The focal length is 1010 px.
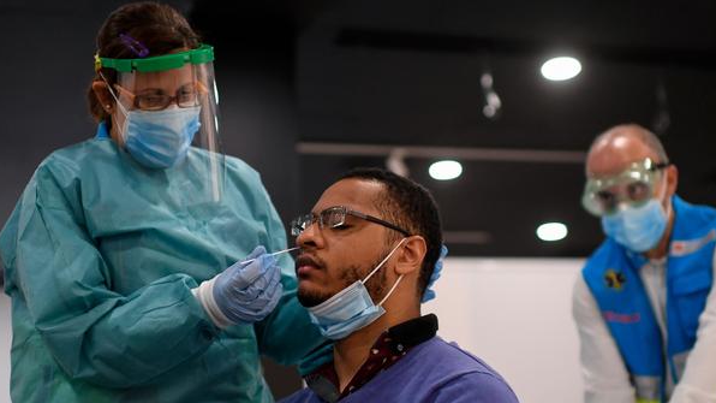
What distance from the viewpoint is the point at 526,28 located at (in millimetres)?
5069

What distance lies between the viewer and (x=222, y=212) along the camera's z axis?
2.17 metres

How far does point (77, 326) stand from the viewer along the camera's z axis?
186cm

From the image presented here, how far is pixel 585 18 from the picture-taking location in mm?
4933

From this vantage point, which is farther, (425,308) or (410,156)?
(410,156)

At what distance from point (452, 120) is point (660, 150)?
296cm

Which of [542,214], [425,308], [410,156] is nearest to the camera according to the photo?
[425,308]

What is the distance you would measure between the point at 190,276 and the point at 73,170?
0.32 m

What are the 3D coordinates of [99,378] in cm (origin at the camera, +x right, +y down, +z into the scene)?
(-49, 33, 190)

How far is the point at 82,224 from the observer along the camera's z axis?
2013mm

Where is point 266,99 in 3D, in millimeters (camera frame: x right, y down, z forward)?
(-358, -397, 3942)

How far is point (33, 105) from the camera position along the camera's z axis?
483 centimetres

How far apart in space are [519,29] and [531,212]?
3562 millimetres

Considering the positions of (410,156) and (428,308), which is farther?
(410,156)

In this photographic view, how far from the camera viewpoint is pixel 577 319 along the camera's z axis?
3435 millimetres

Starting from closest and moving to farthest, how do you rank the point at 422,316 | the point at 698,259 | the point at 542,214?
1. the point at 422,316
2. the point at 698,259
3. the point at 542,214

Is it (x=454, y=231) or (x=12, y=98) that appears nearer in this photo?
(x=12, y=98)

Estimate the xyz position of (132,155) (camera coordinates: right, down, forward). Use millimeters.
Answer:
(-474, -96, 2135)

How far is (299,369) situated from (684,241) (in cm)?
152

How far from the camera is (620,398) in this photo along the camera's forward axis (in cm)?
322

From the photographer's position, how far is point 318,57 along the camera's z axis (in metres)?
5.27

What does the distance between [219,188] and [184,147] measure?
4.6 inches

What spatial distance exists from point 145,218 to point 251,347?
36 cm
